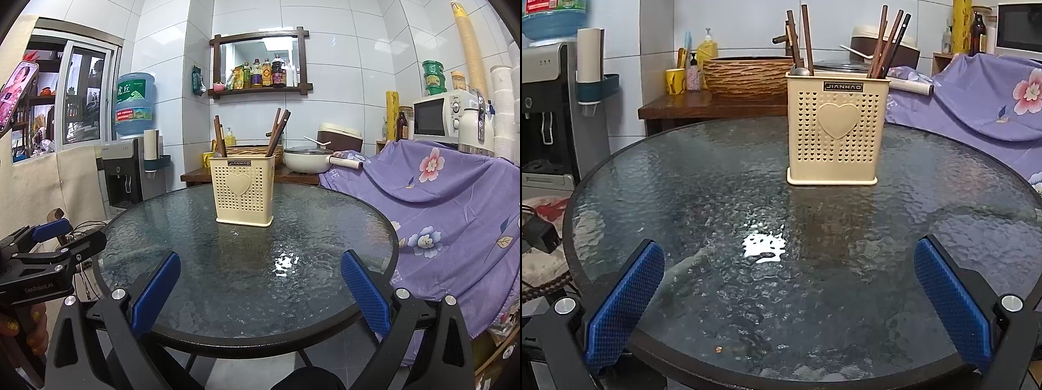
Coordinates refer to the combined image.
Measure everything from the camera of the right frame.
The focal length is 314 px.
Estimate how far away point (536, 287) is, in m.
0.322
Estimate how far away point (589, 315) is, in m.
0.064
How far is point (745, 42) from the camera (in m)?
1.372
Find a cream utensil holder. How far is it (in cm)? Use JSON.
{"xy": [838, 133], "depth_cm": 42.4}
